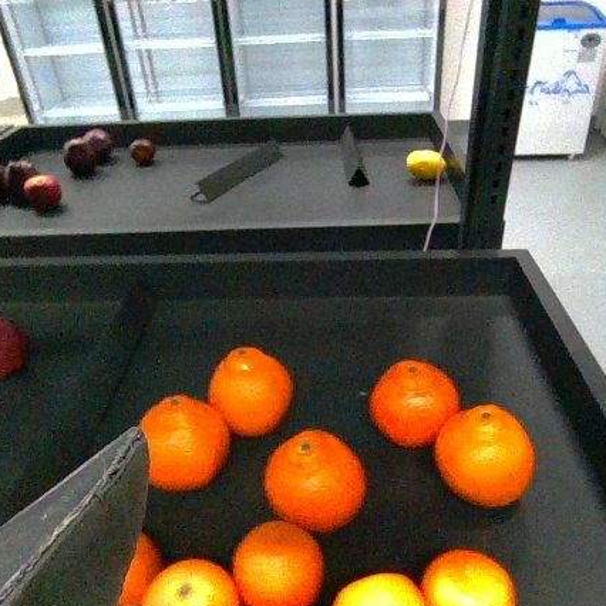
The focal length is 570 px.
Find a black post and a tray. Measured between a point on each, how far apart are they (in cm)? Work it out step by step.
Black post: at (494, 169), depth ≈ 85.0 cm
Tray: at (481, 315), depth ≈ 86.5 cm
Offset in the image plane ≈ 21.9 cm
Depth offset = 86.5 - 85.0 = 1.5 cm
Straight-line distance = √(offset in the image plane² + depth offset²) = √(21.9² + 1.5²) = 22.0 cm
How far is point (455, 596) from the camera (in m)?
0.43
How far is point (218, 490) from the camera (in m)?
0.60
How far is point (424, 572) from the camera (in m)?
0.50
